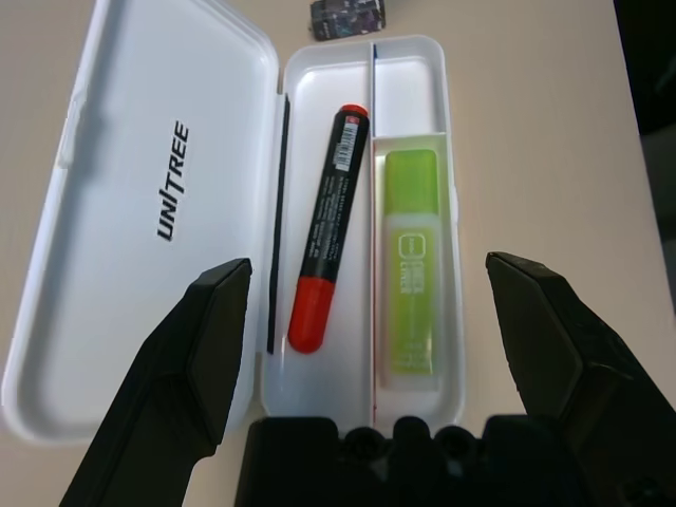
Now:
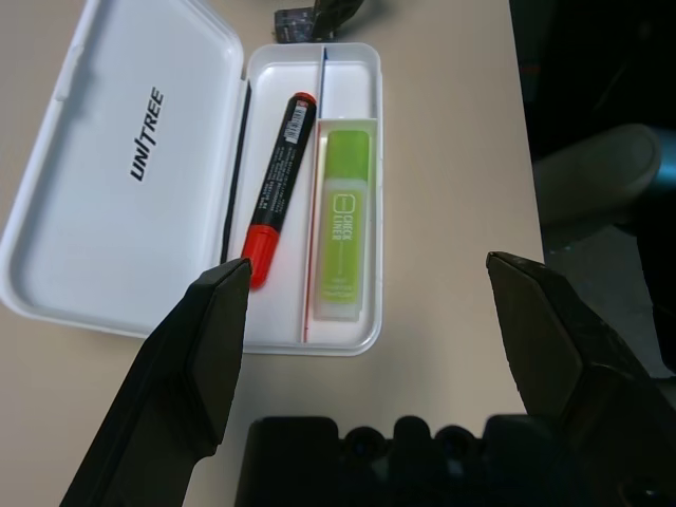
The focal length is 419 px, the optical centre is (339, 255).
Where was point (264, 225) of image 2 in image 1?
[317, 278]
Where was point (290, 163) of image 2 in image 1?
[343, 196]
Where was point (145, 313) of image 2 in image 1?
hidden
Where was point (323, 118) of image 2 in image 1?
[379, 136]
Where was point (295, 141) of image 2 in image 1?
[346, 168]
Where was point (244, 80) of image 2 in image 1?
[281, 95]
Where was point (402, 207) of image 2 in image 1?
[483, 243]
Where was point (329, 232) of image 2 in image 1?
[395, 284]
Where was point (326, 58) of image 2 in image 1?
[376, 56]
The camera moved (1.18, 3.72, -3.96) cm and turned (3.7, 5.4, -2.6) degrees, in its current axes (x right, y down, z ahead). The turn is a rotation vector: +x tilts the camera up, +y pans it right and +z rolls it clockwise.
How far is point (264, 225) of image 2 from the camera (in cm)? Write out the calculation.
In image 1: (317, 278)
Lens distortion: small
Corrected for the turn = (317, 278) rotated by (-3.7, -5.4, 2.6) degrees = (275, 304)
Disparity in y = 304 - 225 = 79 px
Pixels from centre = 304 - 255 = 49 px
Depth = (focal length * move down - pixels from centre * move ahead) / disparity = (419 * 3.72 - 49 * (-3.96)) / 79 = (1558.68 - (-194.04)) / 79 = 1752.72 / 79 = 22.2 cm
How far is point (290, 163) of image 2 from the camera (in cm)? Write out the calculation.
In image 1: (343, 196)
Lens distortion: small
Corrected for the turn = (343, 196) rotated by (-3.7, -5.4, 2.6) degrees = (306, 223)
Disparity in y = 223 - 163 = 60 px
Pixels from centre = 223 - 255 = -32 px
Depth = (focal length * move down - pixels from centre * move ahead) / disparity = (419 * 3.72 - (-32) * (-3.96)) / 60 = (1558.68 - 126.72) / 60 = 1431.96 / 60 = 23.9 cm
